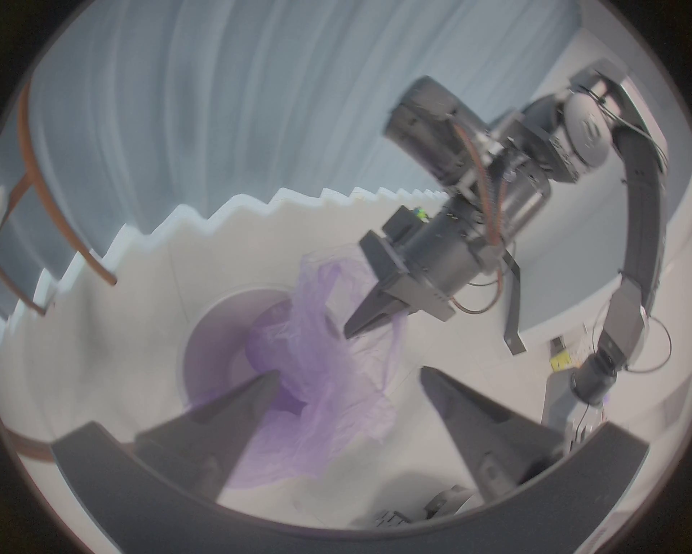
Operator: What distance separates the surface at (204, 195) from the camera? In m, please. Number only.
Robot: 0.427
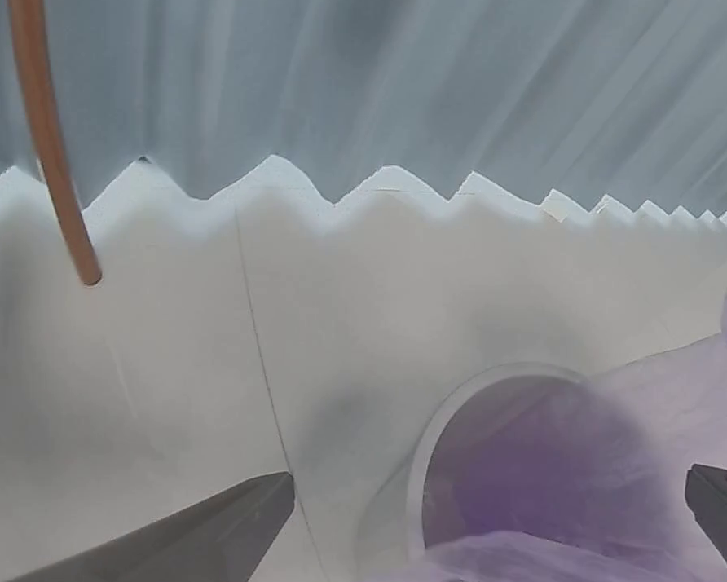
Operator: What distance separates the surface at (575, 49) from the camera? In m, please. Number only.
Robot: 0.581
